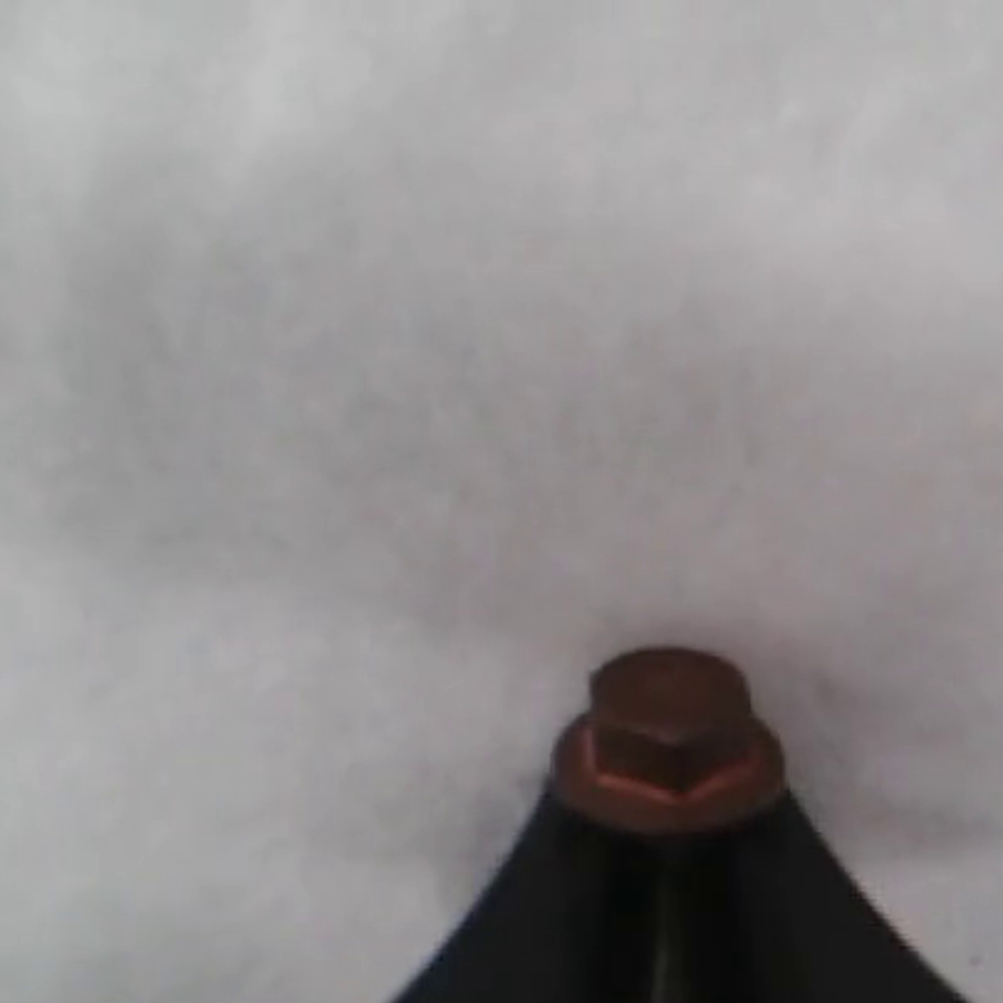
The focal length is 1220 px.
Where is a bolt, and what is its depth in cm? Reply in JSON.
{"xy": [669, 754], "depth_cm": 10.0}
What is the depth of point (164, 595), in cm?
10.7
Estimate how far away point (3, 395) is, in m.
0.098
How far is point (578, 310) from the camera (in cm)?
10.3
